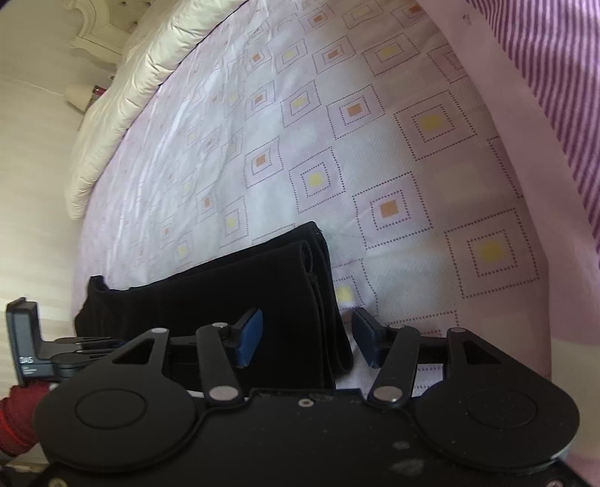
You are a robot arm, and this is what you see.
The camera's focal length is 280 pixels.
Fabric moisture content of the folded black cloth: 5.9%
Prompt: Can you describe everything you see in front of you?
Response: I see a pale sheet printed with squares, some with orange or yellow centres, and a folded black cloth lying on it. A puffy cream-white cover is at the upper left, and pink and purple striped bedding is on the right. My dark gripper with blue-tipped fingers is at the bottom, and a bit of dark red fabric shows at the lower left.

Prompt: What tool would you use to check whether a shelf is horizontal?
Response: A spirit level

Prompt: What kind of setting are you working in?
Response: I'm working over a bed in what looks like a bedroom.

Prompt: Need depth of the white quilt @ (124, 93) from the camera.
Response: about 53.4 centimetres

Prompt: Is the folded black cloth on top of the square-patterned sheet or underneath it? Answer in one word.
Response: On

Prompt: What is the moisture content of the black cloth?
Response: 5.9%

